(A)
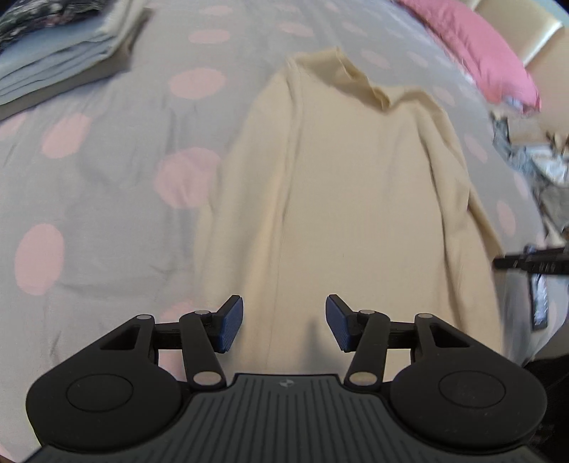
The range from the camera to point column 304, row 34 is 15.4 inches.
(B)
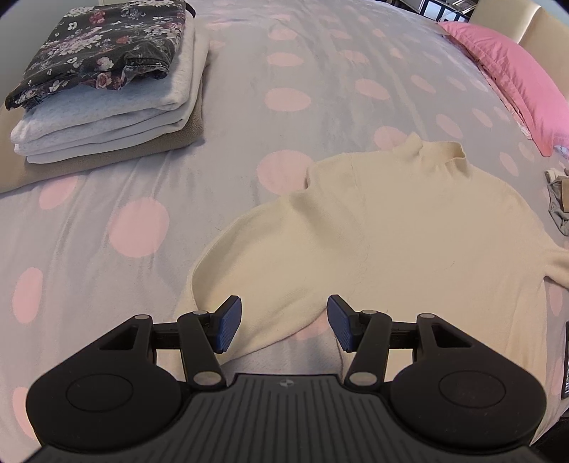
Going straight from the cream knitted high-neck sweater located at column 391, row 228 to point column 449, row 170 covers 6.6 inches.
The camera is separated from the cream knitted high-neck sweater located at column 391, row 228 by 11.1 inches.
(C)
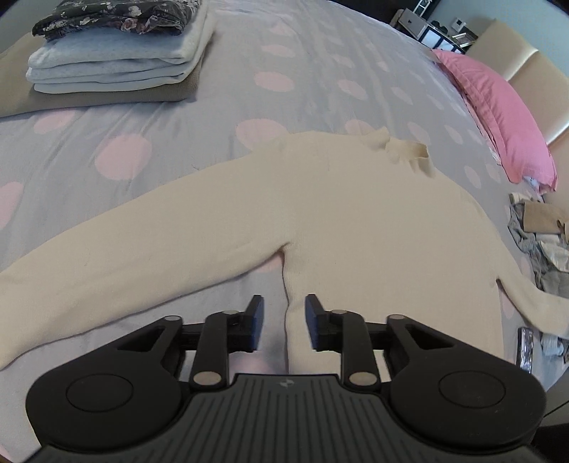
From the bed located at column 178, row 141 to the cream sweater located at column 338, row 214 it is 8.1 inches.
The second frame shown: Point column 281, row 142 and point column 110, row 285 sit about 10.0 inches from each other.
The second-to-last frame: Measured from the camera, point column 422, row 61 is 21.4 inches away.
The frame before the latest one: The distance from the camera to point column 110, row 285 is 8.5 inches.
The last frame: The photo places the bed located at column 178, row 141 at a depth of 10.9 inches.
